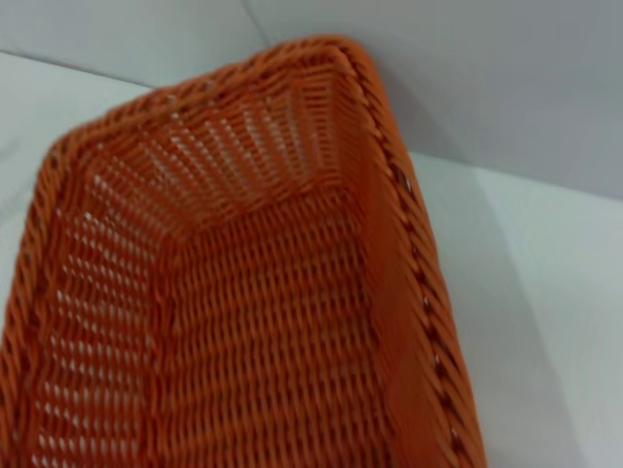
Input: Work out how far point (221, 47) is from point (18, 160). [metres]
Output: 0.283 m
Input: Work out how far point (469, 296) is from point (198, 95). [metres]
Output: 0.202 m
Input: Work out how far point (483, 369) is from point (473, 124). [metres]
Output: 0.139 m
